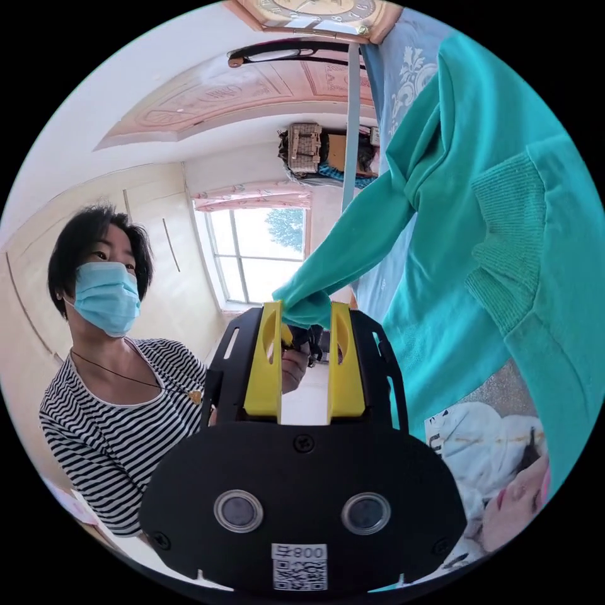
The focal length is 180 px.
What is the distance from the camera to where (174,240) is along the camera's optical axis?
2687 mm

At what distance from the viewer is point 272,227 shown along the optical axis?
306.6 centimetres

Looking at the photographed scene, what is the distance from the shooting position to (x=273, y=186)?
2.364 m

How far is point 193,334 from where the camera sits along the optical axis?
3516mm

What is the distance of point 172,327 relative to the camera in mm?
2924

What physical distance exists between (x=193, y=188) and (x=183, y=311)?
2.462 metres

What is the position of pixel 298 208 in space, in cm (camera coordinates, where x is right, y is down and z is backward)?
(-8.9, -155.1, -255.3)

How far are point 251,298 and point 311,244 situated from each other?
7.282 feet

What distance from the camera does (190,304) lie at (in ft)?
11.018

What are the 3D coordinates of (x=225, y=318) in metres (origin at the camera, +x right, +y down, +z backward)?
(-2.093, 0.329, -4.457)

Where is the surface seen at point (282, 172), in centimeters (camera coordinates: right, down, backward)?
(-32.2, -200.8, -221.4)

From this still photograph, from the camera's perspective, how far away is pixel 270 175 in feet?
7.500

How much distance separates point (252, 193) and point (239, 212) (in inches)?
24.25

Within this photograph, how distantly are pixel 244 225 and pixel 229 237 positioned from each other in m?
0.484

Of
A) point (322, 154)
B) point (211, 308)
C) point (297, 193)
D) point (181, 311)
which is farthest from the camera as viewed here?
point (211, 308)

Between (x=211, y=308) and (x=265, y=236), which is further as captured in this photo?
(x=211, y=308)

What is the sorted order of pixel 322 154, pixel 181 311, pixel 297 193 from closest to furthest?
pixel 322 154
pixel 297 193
pixel 181 311

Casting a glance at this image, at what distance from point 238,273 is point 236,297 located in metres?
0.817

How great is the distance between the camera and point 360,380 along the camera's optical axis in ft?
0.227

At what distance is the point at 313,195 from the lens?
7.879 ft

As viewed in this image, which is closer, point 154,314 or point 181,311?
point 154,314

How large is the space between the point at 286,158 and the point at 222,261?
288.8cm

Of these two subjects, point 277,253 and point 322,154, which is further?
point 277,253
